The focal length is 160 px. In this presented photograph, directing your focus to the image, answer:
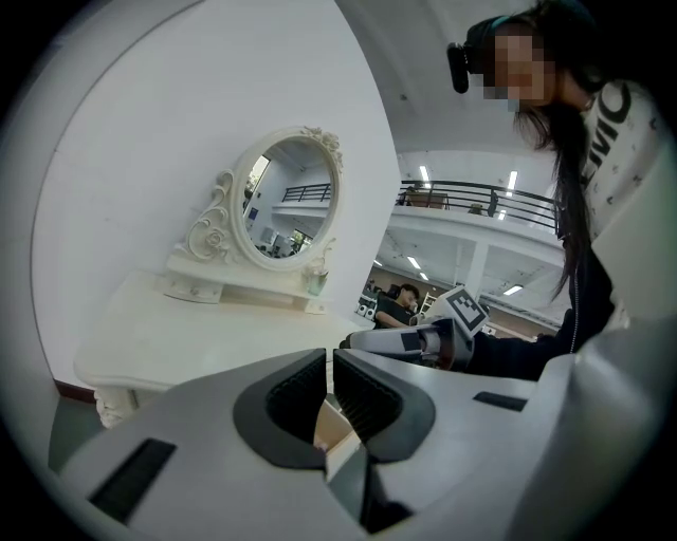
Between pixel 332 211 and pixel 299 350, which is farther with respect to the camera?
pixel 332 211

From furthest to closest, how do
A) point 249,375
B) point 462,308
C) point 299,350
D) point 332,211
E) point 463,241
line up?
1. point 463,241
2. point 332,211
3. point 299,350
4. point 462,308
5. point 249,375

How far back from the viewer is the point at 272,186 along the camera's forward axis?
589mm

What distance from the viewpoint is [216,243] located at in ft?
1.499

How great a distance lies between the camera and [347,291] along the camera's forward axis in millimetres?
1146

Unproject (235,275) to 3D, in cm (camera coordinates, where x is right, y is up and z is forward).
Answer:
(-36.7, -1.7, 52.3)

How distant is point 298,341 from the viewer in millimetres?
461

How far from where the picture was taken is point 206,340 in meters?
0.273

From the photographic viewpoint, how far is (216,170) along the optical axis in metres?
0.413

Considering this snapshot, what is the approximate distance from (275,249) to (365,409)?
2.258ft

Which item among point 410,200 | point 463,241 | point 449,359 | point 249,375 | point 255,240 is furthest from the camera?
point 410,200

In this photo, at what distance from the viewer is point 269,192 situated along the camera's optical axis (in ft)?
1.927

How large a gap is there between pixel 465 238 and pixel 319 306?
2.870m

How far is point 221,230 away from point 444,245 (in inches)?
150.17

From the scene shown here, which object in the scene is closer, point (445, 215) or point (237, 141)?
point (237, 141)

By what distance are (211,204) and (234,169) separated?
0.469 ft

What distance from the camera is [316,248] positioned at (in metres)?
0.791

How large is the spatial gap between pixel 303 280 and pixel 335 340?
34.5 cm

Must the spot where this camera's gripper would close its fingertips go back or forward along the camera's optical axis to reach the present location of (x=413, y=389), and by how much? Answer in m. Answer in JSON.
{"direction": "back", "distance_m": 0.054}

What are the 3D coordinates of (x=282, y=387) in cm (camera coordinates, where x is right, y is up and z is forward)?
(-2.5, -5.5, 6.3)

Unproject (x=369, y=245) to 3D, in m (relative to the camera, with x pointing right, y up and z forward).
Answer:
(0.255, 0.192, 1.202)

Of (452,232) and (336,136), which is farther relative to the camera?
(452,232)

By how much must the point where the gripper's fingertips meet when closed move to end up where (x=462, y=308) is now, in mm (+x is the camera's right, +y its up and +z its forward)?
(153, 6, 59)

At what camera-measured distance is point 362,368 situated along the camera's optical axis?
0.078 metres

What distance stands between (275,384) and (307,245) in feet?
2.514

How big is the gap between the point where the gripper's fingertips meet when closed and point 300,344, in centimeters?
39.9

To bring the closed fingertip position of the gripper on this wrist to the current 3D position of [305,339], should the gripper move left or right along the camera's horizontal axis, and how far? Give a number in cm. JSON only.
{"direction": "left", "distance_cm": 11.0}
